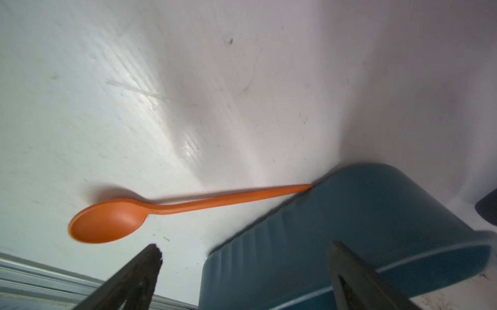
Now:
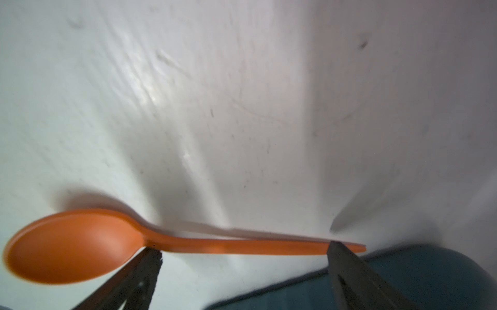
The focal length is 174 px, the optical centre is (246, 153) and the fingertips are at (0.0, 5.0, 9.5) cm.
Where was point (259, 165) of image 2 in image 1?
[201, 136]
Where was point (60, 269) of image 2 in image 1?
[101, 236]
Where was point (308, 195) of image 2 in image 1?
[246, 150]
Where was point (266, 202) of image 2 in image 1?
[220, 163]
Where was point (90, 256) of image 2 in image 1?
[116, 228]
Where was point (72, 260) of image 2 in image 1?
[106, 232]
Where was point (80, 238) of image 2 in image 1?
[107, 219]
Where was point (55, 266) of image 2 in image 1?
[98, 235]
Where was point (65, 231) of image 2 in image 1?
[98, 216]
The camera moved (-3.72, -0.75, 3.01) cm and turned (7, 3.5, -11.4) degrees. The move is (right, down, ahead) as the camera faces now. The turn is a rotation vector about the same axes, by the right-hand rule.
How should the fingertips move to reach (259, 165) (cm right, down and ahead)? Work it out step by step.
Same point in image 1: (201, 136)
Lens distortion: small
Without the rotation = (201, 136) rotated by (-7, -3.5, 11.4) degrees = (192, 147)
Disparity in x = 192 − 259 = -67 px
Pixels from centre = 192 − 246 = -54 px
Depth = (focal length × move right − pixels from centre × move ahead) / disparity = (174 × (-3.72) − (-54) × 3.01) / (-67) = (-647.28 − (-162.54)) / (-67) = -484.74 / (-67) = 7.2 cm
Right of the camera = (x − centre x) × depth / focal length = (259 − 246) × 7.2 / 174 = 0.5 cm
Down from the camera = (y − centre y) × depth / focal length = (165 − 153) × 7.2 / 174 = 0.5 cm
Offset = (right, down, depth) − fingertips = (0.5, 0.5, 7.2) − (0.0, 5.0, 9.5) = (0.5, -4.5, -2.3) cm
Would closing now pinch that exact spot? no
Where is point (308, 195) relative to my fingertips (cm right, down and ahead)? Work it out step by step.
Same point in image 1: (246, 150)
Lens distortion: small
Without the rotation = (246, 150) rotated by (-7, -3.5, 11.4) degrees = (234, 170)
Disparity in x = 234 − 308 = -74 px
Pixels from centre = 234 − 246 = -12 px
Depth = (focal length × move right − pixels from centre × move ahead) / disparity = (174 × (-3.72) − (-12) × 3.01) / (-74) = (-647.28 − (-36.12)) / (-74) = -611.16 / (-74) = 8.3 cm
Right of the camera = (x − centre x) × depth / focal length = (308 − 246) × 8.3 / 174 = 3.0 cm
Down from the camera = (y − centre y) × depth / focal length = (195 − 153) × 8.3 / 174 = 2.0 cm
Offset = (right, down, depth) − fingertips = (3.0, 2.0, 8.3) − (0.0, 5.0, 9.5) = (3.0, -3.0, -1.2) cm
Would closing now pinch that exact spot? no
